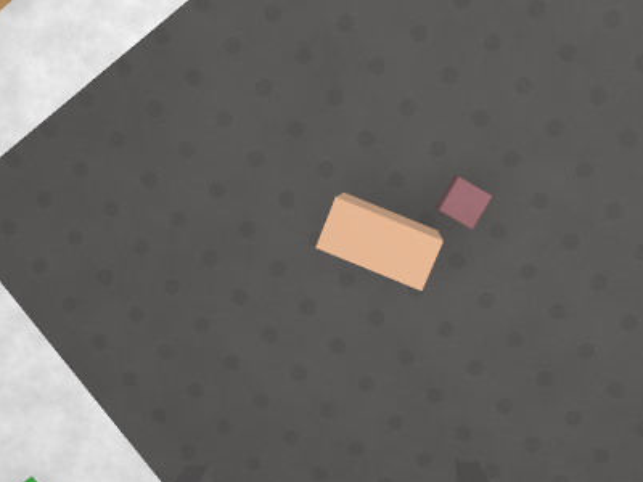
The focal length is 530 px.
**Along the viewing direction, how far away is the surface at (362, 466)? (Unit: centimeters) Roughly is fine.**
Roughly 51 cm from the viewpoint.

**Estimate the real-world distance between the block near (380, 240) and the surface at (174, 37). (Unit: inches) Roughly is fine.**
I get 10 in.

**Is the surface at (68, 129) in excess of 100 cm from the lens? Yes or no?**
no

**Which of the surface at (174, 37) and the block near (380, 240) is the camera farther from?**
The surface at (174, 37) is the more distant one.

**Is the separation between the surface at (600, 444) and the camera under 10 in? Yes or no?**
no

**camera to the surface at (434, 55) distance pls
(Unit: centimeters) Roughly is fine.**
Its depth is about 44 cm.

